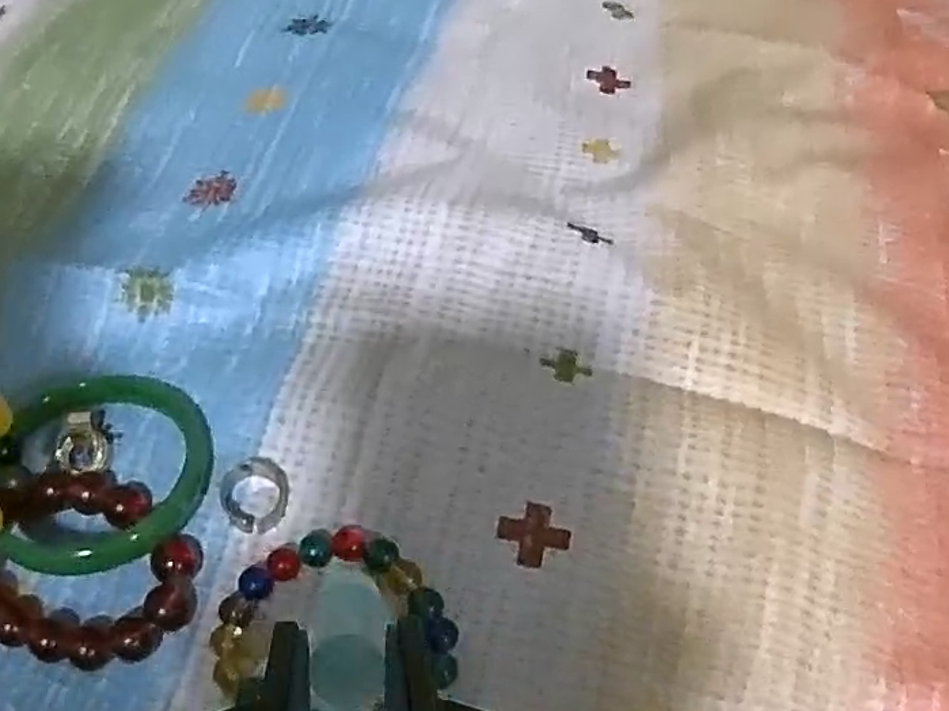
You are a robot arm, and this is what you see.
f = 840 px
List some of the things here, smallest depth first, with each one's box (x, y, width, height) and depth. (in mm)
multicolored bead bracelet: [210, 524, 250, 175], 223 mm
silver ring: [220, 456, 71, 79], 241 mm
silver ring: [52, 411, 59, 63], 254 mm

